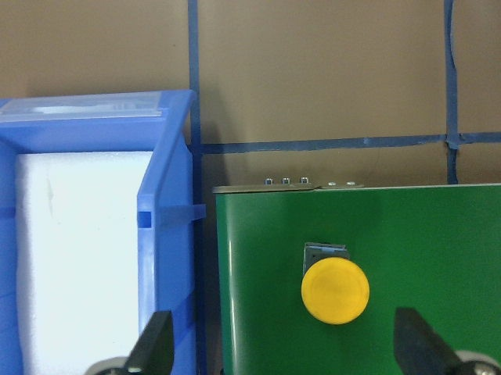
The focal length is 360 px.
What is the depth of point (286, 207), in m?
0.282
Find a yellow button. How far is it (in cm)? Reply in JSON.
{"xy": [334, 287], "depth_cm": 26.0}
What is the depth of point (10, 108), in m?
0.321
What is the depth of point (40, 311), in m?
0.343
